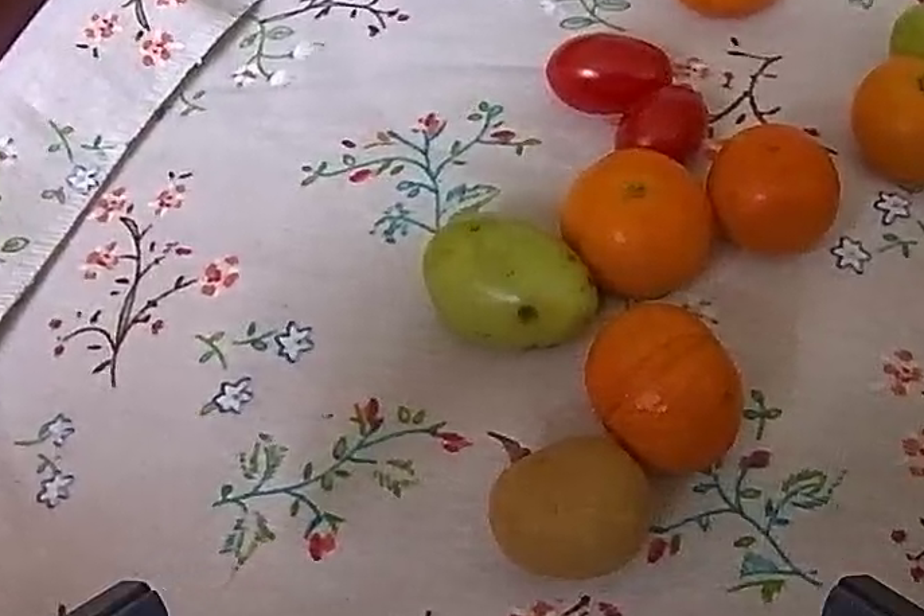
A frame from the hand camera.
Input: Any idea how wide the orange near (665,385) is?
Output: It's about 1.1 inches across.
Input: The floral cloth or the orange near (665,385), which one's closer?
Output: The orange is closer.
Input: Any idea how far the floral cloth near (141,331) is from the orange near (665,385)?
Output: That's roughly 5.1 inches.
